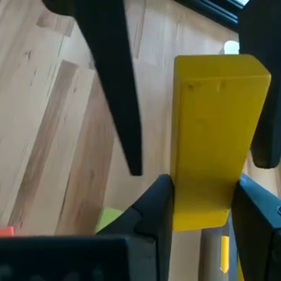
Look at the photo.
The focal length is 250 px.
[request] Exceeds 0.06 m in width: the yellow rectangular bar block at column 216, row 133?
[reply] no
[request] Compute the depth of the yellow rectangular bar block at column 216, row 133 in camera coordinates.
[reply] 0.081 m
